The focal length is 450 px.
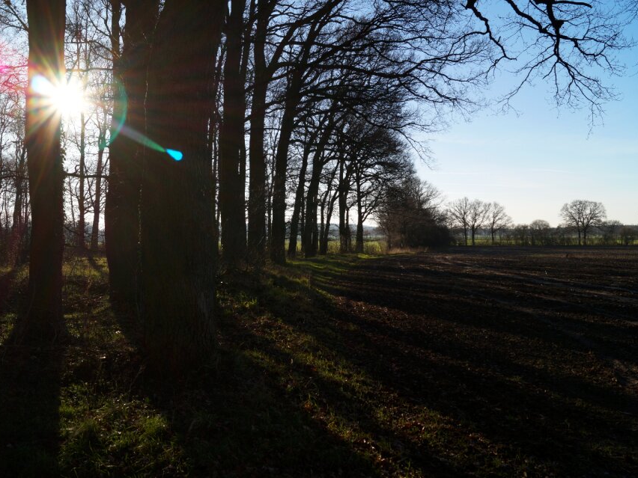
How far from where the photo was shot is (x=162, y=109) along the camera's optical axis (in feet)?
17.0

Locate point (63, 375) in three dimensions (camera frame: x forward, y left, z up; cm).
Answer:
(521, 291, -155)

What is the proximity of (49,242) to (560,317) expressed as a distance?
10.4 metres

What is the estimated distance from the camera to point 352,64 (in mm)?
11929

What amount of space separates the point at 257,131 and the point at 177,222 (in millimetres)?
12588

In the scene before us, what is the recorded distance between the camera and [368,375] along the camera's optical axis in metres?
6.27

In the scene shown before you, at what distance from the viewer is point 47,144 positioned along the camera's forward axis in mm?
6580

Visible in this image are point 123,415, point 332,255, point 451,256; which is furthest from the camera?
point 451,256

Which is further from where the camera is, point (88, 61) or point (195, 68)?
point (88, 61)

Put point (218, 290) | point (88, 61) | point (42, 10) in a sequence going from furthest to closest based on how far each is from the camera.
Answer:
1. point (88, 61)
2. point (218, 290)
3. point (42, 10)

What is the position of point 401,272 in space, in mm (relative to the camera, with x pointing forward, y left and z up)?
(23208, -4285, -1742)

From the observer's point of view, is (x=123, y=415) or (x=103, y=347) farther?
(x=103, y=347)

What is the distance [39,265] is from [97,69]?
5173mm

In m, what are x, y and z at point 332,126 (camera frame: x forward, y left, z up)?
(20.87, -0.65, 5.23)

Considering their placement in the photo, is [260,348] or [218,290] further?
[218,290]

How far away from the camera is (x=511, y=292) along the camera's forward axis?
14.8m

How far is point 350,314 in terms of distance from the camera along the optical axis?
425 inches

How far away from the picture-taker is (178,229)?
5.09 metres

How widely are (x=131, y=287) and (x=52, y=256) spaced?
8.84 ft

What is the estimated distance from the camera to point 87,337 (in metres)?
6.39

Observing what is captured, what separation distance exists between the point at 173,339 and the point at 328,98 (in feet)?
29.8

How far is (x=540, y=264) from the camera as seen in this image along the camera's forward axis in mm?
28770

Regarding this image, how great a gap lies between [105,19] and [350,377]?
1107 centimetres
